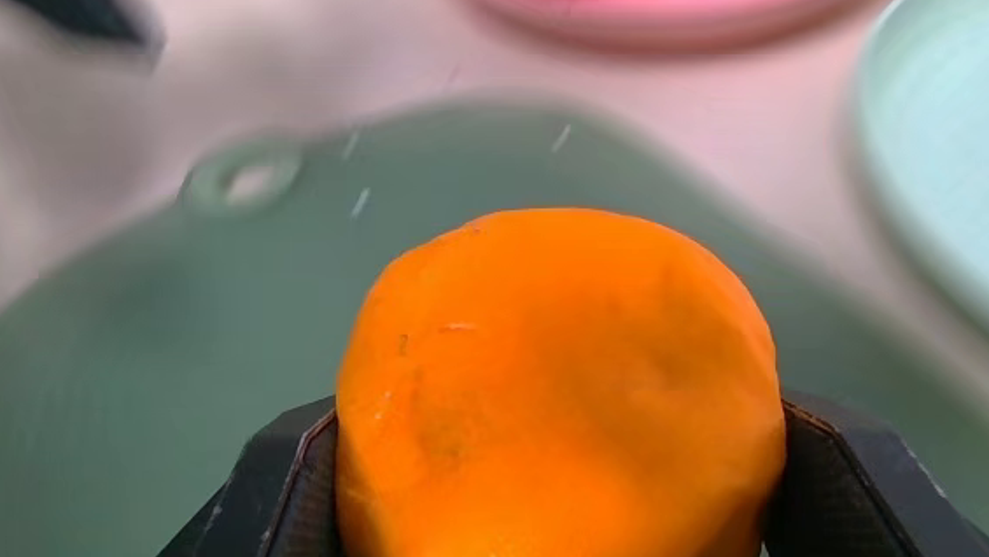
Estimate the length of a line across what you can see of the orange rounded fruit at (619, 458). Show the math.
Physical size ≈ 5.0 cm
Edge pixels: (336, 458), (783, 458)
Size in the image = 783 - 336 = 447 px
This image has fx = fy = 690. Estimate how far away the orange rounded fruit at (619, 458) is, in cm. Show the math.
Distance = focal length · physical size / size in the image = 690 · 5.0 / 447 = 7.7 cm
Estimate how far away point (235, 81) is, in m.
0.24
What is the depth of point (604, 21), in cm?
22.3
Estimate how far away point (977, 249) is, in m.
0.16
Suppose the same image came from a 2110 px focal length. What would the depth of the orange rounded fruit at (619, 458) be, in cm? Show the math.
Distance = focal length · physical size / size in the image = 2110 · 5.0 / 447 = 23.6 cm
